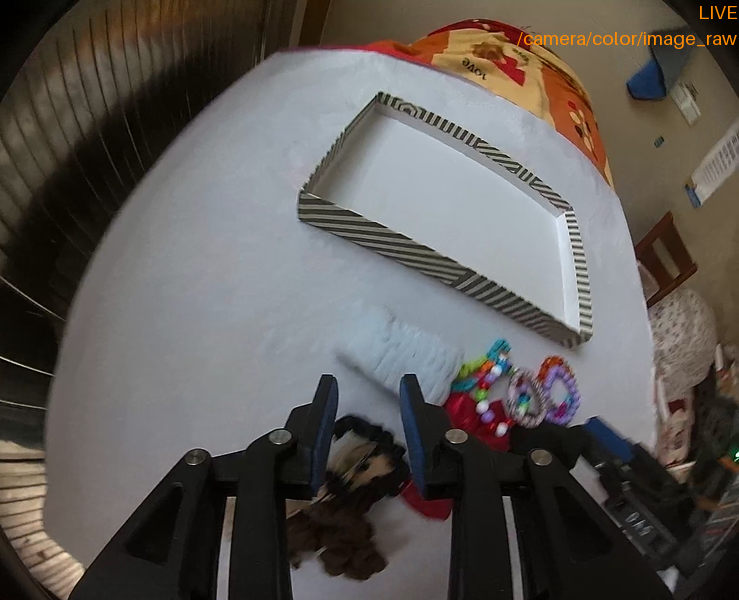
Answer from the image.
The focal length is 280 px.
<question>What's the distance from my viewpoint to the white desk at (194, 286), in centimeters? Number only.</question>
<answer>18.5</answer>
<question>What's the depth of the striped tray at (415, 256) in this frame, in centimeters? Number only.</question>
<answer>22.5</answer>
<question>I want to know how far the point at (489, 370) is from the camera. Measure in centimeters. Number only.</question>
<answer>21.8</answer>
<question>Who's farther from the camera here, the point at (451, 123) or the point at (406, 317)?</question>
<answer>point at (451, 123)</answer>
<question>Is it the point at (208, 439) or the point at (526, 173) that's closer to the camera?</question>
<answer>point at (208, 439)</answer>
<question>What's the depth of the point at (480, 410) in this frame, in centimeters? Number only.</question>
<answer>19.5</answer>
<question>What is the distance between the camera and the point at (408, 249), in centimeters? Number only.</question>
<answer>21.9</answer>
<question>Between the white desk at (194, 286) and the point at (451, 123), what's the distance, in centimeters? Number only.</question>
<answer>35.0</answer>
